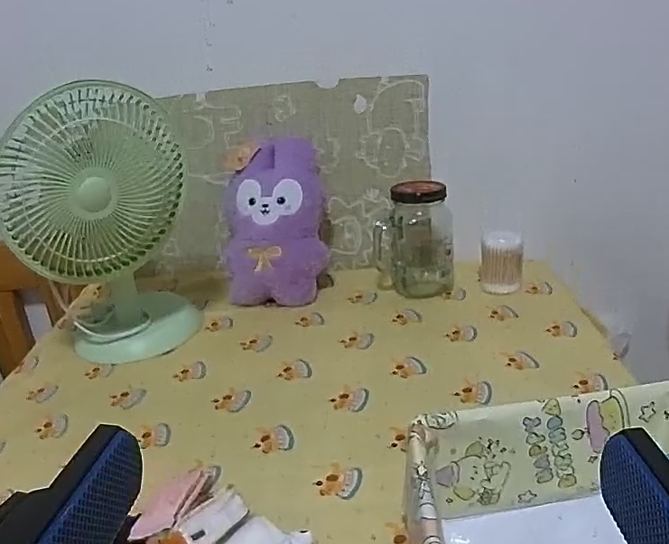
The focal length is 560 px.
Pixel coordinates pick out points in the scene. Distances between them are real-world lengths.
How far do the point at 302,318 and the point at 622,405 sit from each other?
44.0 centimetres

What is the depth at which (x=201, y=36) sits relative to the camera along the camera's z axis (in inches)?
28.35

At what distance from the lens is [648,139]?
748mm

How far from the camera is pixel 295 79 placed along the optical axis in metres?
0.743

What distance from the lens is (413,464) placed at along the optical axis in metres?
0.289

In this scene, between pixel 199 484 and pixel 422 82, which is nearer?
pixel 199 484

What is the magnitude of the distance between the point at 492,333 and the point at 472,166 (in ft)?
0.915

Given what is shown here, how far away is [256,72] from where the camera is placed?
73.9 centimetres

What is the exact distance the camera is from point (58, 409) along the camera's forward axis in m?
0.534

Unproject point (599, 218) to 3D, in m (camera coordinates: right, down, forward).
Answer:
(0.412, -0.085, 0.796)

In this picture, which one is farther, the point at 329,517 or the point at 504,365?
the point at 504,365

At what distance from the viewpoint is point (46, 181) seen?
1.643ft

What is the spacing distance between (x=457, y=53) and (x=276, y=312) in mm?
431

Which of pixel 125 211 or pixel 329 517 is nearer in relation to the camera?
pixel 329 517

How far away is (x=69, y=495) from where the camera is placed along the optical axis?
0.272 feet

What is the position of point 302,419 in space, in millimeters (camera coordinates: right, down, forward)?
(-30, 135, 497)

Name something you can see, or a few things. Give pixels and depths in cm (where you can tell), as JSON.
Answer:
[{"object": "purple plush", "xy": [277, 226], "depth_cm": 71.0}, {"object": "green desk fan", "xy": [95, 212], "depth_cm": 52.0}, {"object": "yellow patterned box", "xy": [600, 456]}, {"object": "glass jar", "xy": [420, 239]}]

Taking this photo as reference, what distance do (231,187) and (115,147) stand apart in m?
0.240
